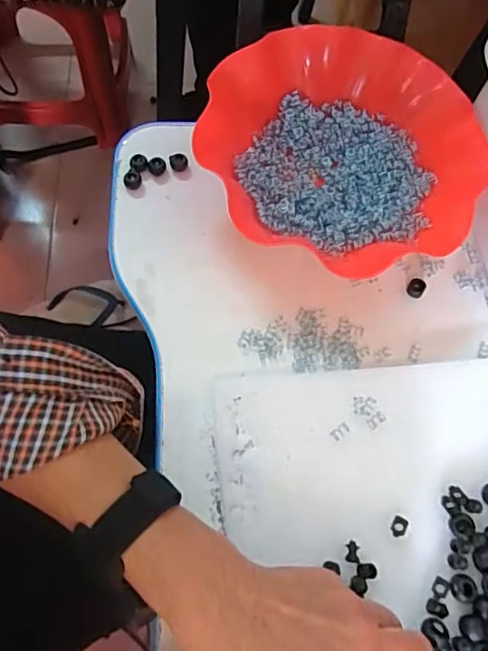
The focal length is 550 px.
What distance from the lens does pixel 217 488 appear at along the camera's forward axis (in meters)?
0.397

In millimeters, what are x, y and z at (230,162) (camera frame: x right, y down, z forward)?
(-13, -139, 444)

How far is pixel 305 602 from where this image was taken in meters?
0.311

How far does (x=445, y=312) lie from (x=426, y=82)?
0.196 metres

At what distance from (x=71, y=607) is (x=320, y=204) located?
0.386 meters

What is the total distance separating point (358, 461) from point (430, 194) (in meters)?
0.223

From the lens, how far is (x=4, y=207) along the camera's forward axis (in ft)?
3.729

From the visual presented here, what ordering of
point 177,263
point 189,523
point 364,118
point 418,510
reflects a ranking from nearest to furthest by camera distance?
point 189,523
point 418,510
point 177,263
point 364,118

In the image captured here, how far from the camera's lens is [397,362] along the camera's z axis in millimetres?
439

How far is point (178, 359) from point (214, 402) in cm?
4.1

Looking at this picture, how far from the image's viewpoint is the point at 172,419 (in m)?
0.405

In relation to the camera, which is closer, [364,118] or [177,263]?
[177,263]

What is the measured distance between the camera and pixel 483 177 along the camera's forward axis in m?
0.422

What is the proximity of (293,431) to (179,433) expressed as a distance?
0.081m

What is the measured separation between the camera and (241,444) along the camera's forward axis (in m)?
0.403

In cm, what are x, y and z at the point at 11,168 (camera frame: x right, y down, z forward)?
(-54.2, -36.6, 118.6)

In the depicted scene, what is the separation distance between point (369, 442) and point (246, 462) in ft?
0.285

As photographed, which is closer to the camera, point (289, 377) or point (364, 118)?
point (289, 377)

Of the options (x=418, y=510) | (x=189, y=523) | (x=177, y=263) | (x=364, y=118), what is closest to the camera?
(x=189, y=523)

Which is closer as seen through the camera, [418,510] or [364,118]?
[418,510]

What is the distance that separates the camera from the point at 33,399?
315 mm

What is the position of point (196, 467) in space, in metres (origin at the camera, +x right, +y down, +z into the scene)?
(-0.036, 0.095, 0.399)

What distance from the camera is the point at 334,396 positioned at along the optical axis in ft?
1.362
